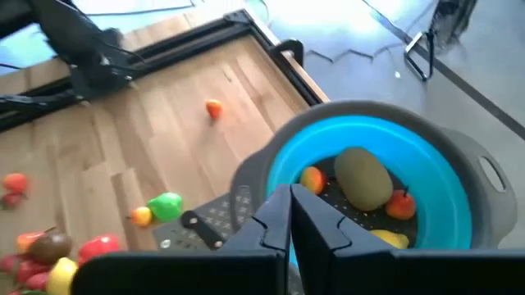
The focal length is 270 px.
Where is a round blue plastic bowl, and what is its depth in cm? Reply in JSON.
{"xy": [407, 155], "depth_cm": 28.3}
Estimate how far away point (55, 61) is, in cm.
65.5
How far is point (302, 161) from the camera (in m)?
0.298
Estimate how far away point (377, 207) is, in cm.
27.1
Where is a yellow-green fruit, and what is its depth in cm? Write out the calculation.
Location: (396, 238)
Edge pixels: (373, 230), (408, 244)
Span in pixels = sqrt((408 - 373)^2 + (244 - 230)^2) = 38 px
True span ≈ 3.6 cm
Depth = focal length * true span / span in pixels = 270 * 3.6 / 38 = 25.6 cm
